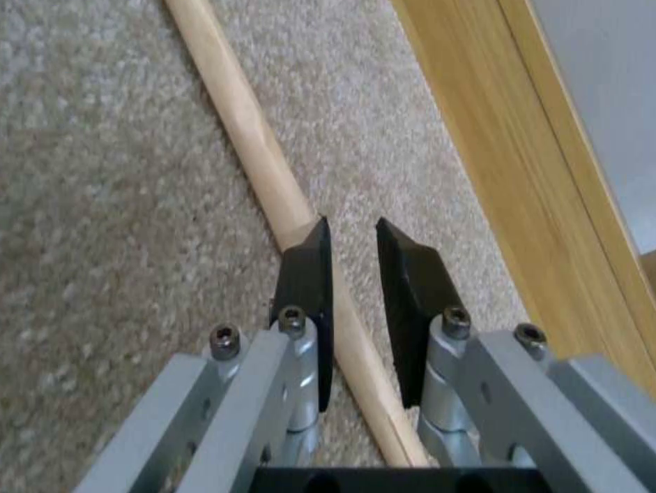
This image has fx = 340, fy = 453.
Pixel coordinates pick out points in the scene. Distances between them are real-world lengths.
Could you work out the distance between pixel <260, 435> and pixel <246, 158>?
0.095 metres
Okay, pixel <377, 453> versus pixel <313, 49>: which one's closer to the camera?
pixel <377, 453>
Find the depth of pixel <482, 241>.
0.318 metres
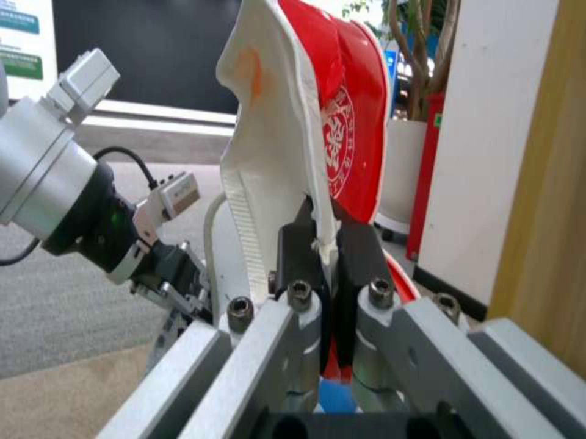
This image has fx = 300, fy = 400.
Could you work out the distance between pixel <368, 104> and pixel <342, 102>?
0.016 metres
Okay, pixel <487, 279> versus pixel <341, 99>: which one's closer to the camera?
pixel <341, 99>
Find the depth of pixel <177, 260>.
0.301 metres
